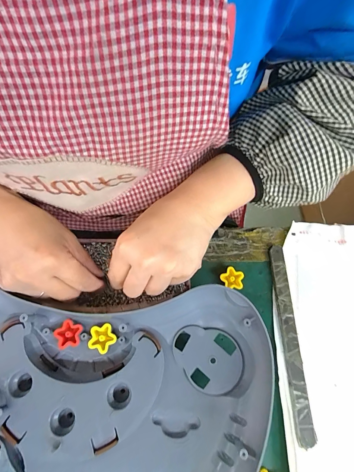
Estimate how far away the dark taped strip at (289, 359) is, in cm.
27.7
